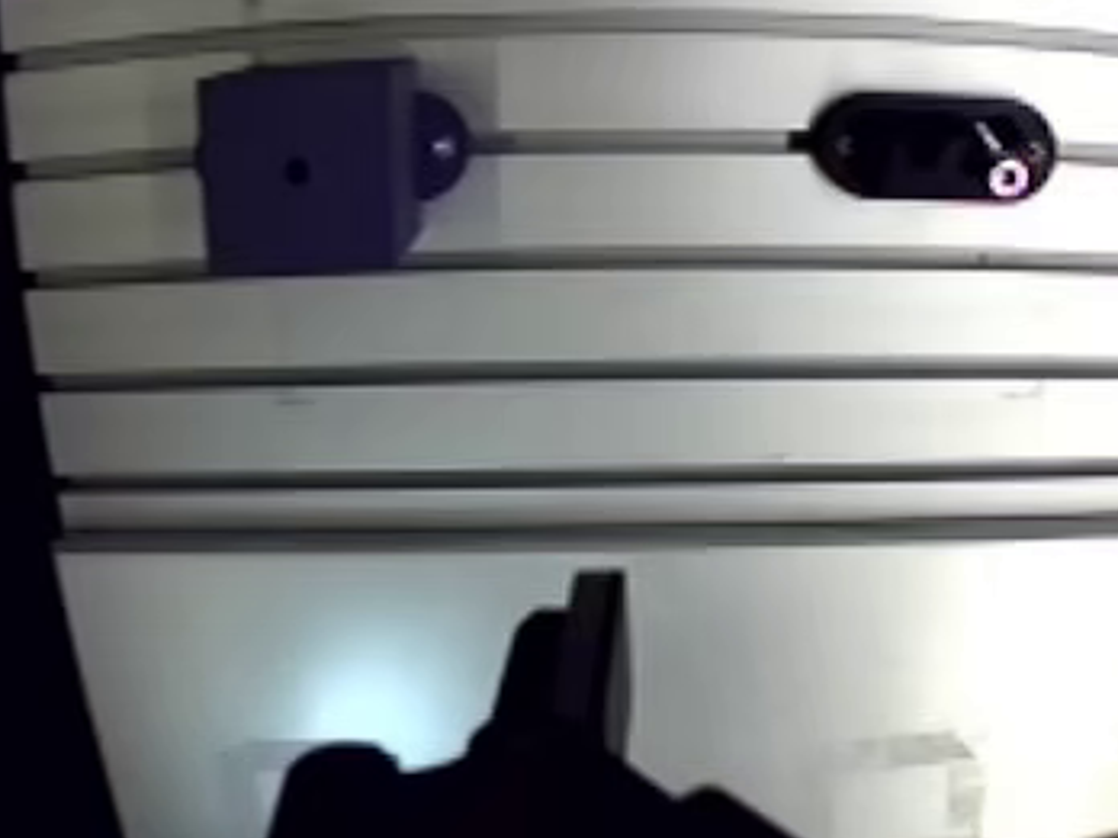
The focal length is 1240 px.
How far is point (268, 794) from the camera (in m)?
0.587
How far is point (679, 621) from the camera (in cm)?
57.3
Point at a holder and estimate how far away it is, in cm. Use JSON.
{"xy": [933, 146], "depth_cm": 50.0}
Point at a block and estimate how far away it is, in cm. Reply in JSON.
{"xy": [306, 162], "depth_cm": 42.7}
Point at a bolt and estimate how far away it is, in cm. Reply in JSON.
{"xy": [1003, 171], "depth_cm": 50.1}
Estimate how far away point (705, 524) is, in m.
0.567
